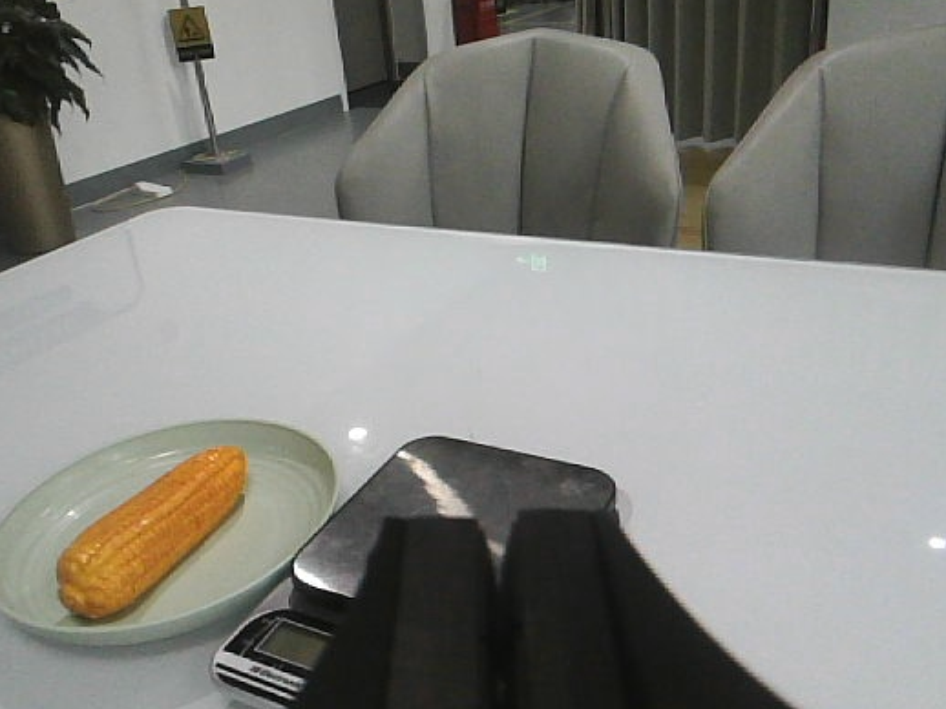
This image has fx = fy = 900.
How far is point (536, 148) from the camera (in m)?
1.267
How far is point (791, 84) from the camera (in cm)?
109.8
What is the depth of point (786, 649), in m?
0.434
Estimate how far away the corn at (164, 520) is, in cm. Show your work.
Actual size ≈ 13.2 cm
Edge pixels: (64, 604), (245, 453)
Size in the image = sqrt((245 - 64)^2 + (604 - 453)^2) = 236 px
Depth = focal length * actual size / size in the image = 900 * 13.2 / 236 = 50.3 cm
